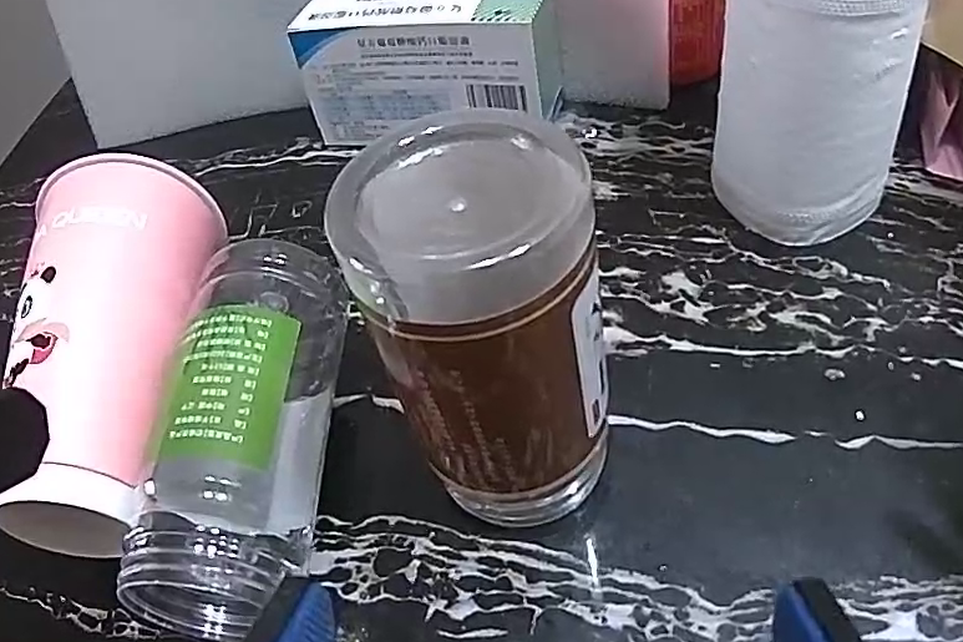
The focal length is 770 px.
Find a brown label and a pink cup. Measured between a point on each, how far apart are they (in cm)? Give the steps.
Brown label: pixel (503, 395), depth: about 18.2 cm
Pink cup: pixel (122, 244), depth: about 24.5 cm
Difference in the image plane: about 15.4 cm
Depth difference = 24.5 - 18.2 = 6.3 cm
Straight-line distance = sqrt(difference in the image plane^2 + depth difference^2) = sqrt(15.4^2 + 6.3^2) = 16.6 cm
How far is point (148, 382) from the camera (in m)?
0.240
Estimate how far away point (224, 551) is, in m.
0.196
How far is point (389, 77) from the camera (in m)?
0.334
